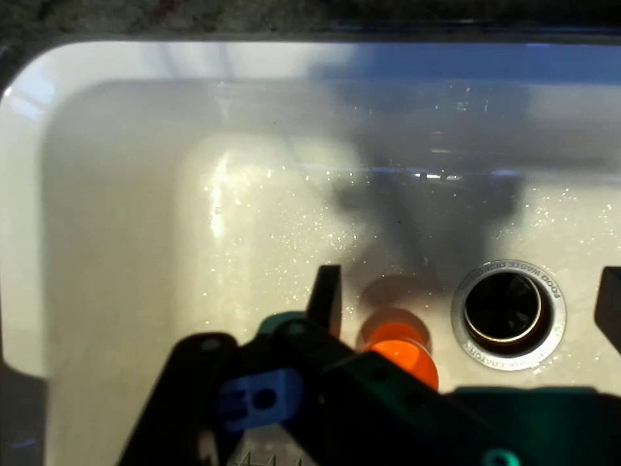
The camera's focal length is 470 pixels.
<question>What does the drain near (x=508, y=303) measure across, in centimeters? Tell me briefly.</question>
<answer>The true width of the drain near (x=508, y=303) is 11.2 cm.</answer>
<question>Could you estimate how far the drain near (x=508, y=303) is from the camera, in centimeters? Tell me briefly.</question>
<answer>The depth of the drain near (x=508, y=303) is 48.7 cm.</answer>
